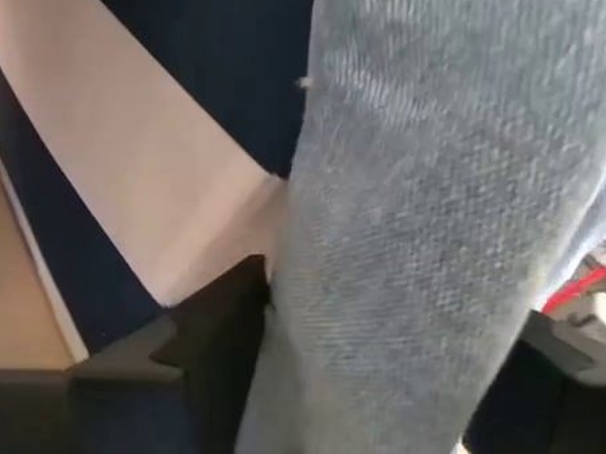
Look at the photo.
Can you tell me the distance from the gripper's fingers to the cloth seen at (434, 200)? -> Approximately 1.9 in.
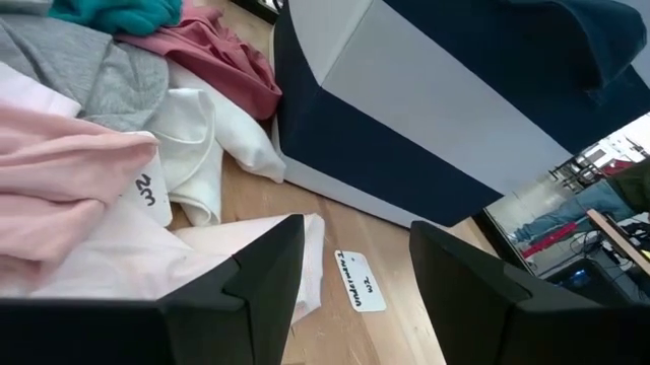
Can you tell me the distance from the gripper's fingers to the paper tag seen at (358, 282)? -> Approximately 6.2 in.
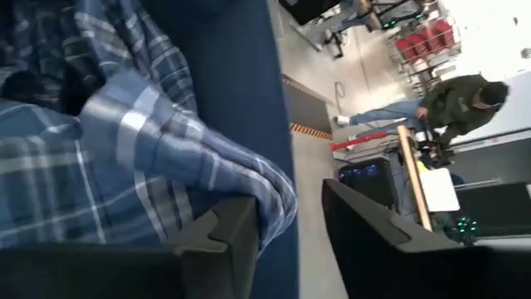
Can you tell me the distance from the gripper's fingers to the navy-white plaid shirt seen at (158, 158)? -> Approximately 2.1 in.
